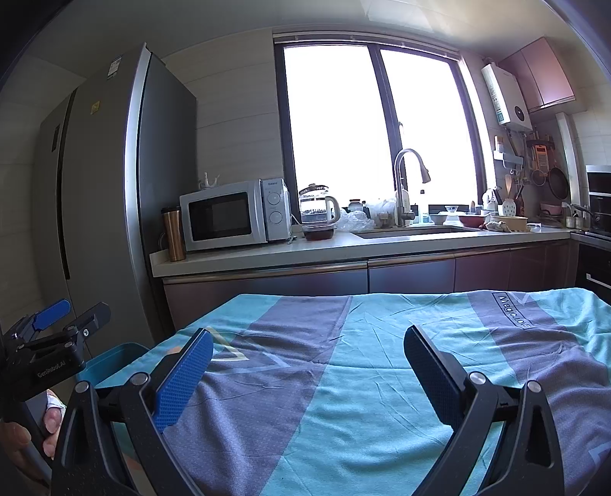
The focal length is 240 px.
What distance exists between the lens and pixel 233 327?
0.41m

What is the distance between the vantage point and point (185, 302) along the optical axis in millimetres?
752

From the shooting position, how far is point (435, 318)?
36.7 centimetres

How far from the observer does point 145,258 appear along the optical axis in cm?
71.2

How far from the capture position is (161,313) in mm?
753

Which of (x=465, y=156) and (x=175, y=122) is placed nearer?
(x=175, y=122)

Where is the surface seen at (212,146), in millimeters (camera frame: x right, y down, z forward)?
(-538, -601, 1217)

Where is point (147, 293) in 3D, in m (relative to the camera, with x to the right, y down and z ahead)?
(-0.566, 0.151, 0.700)

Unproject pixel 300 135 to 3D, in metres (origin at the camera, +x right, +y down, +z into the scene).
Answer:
(-0.030, -0.701, 1.351)

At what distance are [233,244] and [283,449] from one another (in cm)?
81.8

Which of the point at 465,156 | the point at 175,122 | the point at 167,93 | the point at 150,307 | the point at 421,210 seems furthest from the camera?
the point at 465,156

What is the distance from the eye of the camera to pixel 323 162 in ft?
4.51

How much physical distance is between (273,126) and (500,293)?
4.267 feet

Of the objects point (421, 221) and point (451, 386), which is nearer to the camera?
point (451, 386)

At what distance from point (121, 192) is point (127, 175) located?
67 mm

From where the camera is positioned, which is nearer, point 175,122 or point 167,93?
point 167,93

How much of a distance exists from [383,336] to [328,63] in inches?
66.63

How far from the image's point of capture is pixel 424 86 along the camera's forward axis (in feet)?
4.21

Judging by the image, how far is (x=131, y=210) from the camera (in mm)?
651

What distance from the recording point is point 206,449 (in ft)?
0.48

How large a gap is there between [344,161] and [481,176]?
109.3 centimetres

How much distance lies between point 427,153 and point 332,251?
1186mm

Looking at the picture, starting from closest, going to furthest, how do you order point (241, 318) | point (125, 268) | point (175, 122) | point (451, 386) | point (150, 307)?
point (451, 386) → point (241, 318) → point (125, 268) → point (150, 307) → point (175, 122)
